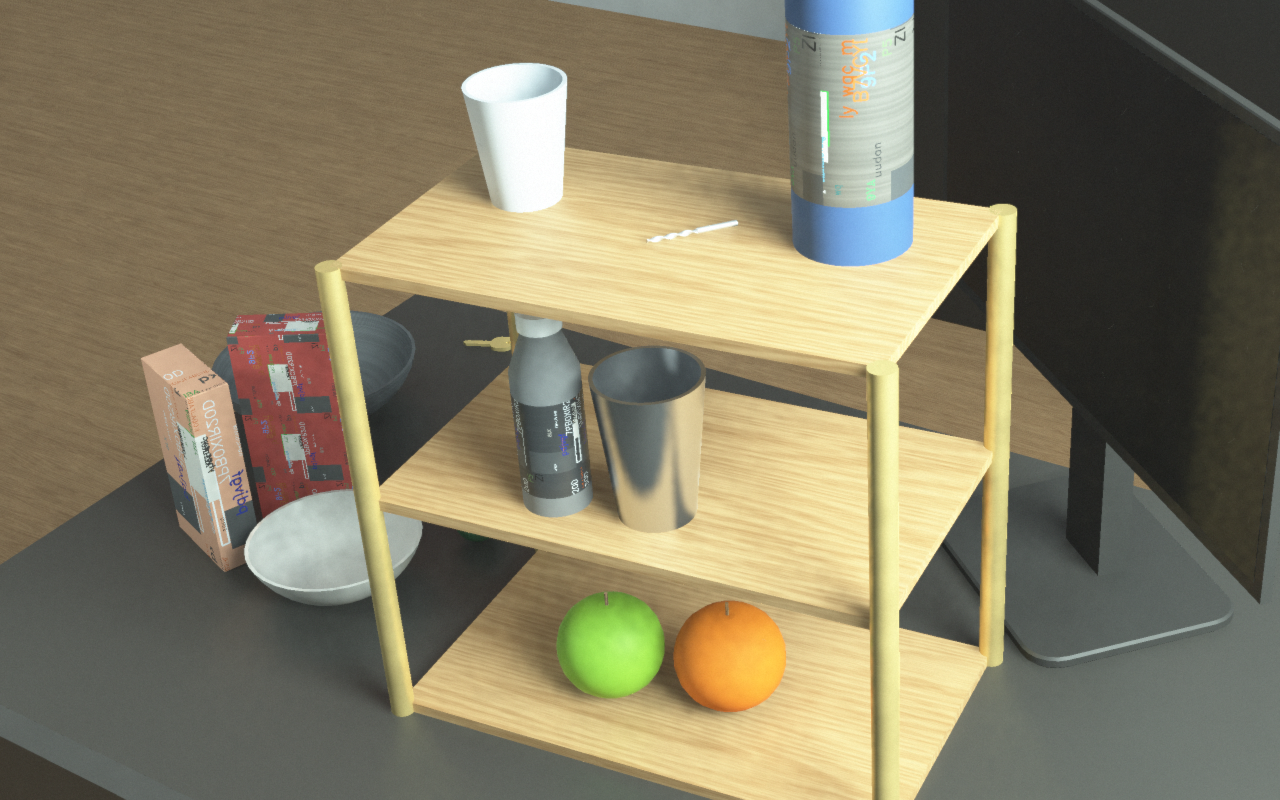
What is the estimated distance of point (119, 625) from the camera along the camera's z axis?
156.1 centimetres

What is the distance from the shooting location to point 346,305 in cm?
127.0

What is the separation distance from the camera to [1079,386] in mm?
1449

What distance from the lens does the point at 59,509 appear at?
3372mm

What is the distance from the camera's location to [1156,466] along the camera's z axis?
135.2 centimetres

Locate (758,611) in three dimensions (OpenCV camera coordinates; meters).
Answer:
(0.084, 0.150, 1.392)

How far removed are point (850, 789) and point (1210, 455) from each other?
0.33 metres

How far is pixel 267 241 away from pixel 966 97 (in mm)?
2894

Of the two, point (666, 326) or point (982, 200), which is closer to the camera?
point (666, 326)

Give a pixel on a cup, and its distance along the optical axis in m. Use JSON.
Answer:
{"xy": [651, 433], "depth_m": 1.239}

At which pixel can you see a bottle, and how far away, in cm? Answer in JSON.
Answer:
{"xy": [549, 419], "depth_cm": 127.4}

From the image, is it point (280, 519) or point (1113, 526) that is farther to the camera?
point (280, 519)

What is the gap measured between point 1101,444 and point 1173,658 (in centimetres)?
16.5

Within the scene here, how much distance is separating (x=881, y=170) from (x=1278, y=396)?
274 millimetres

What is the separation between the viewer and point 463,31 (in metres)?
5.28

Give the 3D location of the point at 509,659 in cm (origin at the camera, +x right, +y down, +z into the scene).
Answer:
(-9.8, 19.5, 147.4)

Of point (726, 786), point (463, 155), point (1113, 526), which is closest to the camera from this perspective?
point (726, 786)

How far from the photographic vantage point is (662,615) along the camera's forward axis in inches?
59.36

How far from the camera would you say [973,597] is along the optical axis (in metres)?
1.51
